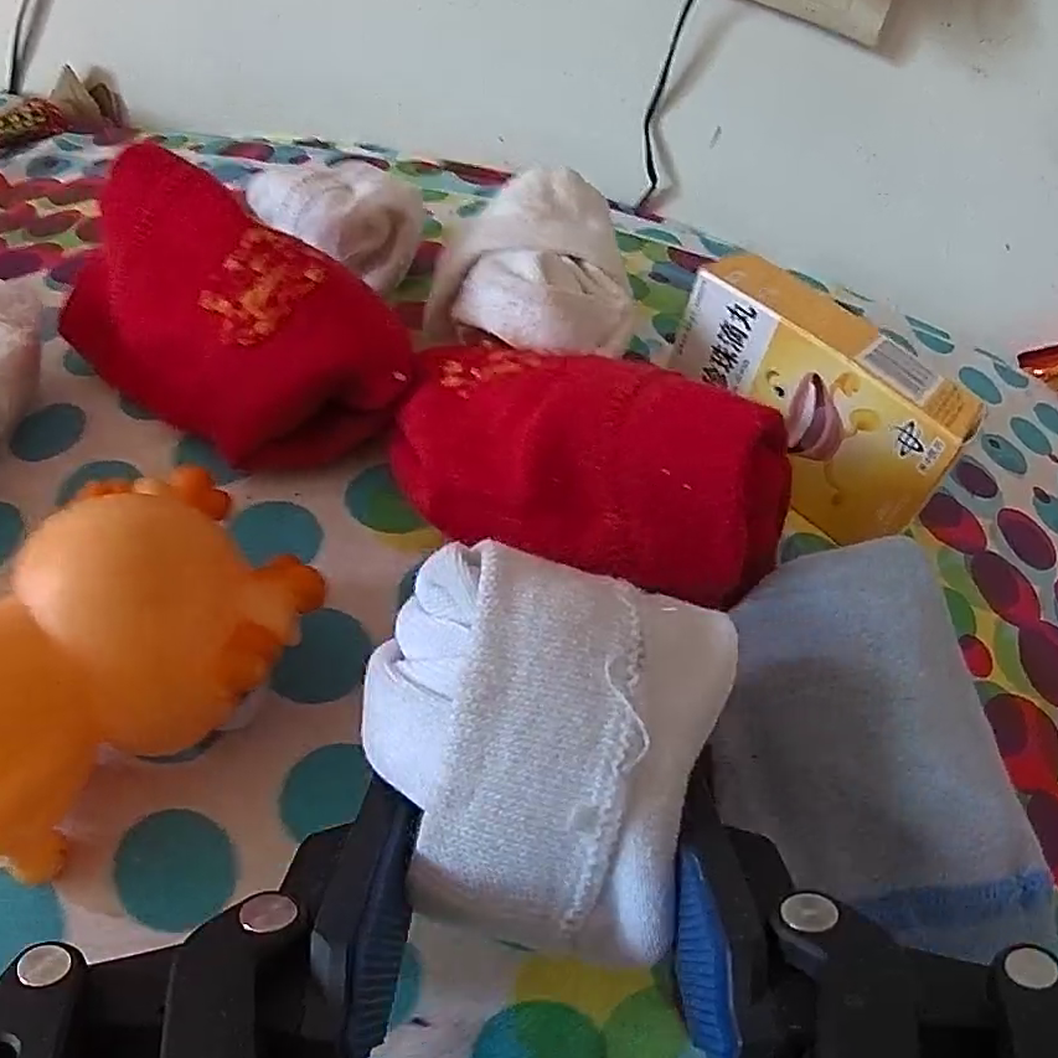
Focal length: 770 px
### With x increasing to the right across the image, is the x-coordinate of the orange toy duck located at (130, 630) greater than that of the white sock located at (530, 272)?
no

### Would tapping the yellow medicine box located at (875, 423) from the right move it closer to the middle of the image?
yes

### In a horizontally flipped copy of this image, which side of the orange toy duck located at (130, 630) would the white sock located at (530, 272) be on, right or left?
left

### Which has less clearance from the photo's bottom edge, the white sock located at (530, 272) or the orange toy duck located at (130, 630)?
the orange toy duck

